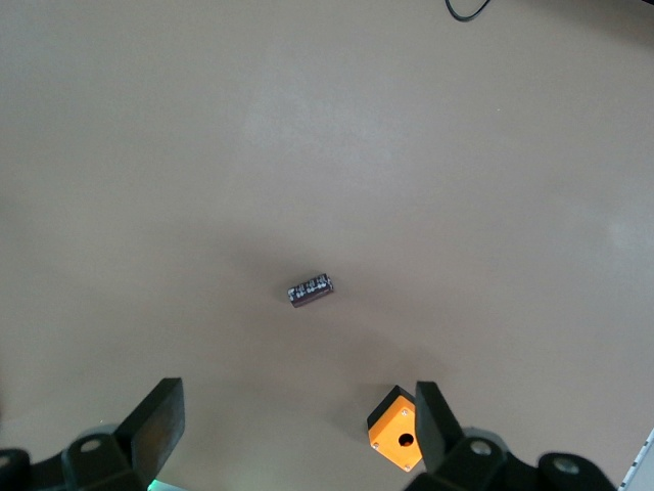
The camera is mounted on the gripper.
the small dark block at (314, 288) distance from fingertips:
400 millimetres
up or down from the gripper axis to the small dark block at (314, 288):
down
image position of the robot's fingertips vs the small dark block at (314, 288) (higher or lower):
lower
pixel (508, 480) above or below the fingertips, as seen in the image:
below
